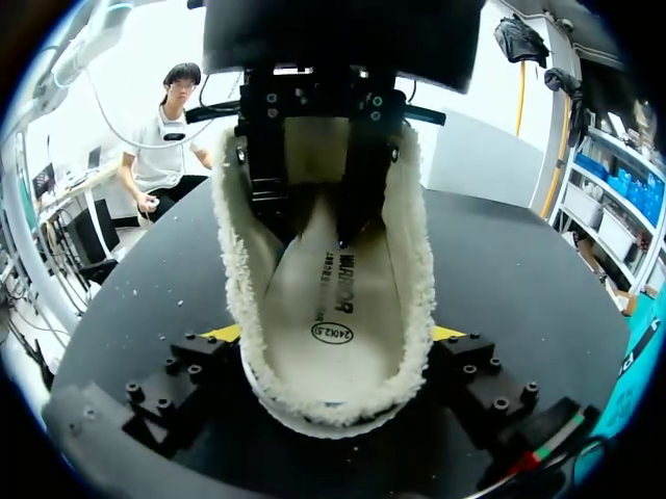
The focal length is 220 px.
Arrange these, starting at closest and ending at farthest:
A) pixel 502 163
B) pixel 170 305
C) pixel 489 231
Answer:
pixel 170 305 → pixel 489 231 → pixel 502 163

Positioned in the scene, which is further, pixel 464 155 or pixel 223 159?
pixel 464 155

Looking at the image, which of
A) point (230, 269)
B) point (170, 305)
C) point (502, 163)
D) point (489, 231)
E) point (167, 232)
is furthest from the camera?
point (502, 163)

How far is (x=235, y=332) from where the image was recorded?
0.291ft

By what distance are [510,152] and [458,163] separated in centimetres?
12.7

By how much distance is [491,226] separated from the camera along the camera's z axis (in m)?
0.24

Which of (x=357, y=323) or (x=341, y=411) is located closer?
(x=341, y=411)

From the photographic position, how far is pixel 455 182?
320 mm

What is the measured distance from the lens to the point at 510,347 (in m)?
0.10

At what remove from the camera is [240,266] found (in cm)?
8.4

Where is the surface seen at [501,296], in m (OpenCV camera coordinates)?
(0.137, 0.040, 0.138)

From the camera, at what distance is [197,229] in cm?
19.5

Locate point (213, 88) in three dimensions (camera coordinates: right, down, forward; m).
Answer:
(-0.717, -0.949, 0.899)

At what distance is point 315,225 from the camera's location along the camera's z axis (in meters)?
0.14

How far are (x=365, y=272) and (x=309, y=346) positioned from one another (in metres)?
0.05

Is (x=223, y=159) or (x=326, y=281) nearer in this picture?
(x=223, y=159)

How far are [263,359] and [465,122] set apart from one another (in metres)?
0.38

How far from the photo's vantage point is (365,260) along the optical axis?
0.411ft

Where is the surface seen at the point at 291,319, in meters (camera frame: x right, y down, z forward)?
(-0.019, 0.033, 0.096)

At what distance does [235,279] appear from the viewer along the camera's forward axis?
8.1 cm

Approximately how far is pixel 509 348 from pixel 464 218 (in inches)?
7.56

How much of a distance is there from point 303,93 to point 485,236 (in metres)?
0.24

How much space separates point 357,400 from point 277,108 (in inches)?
4.95
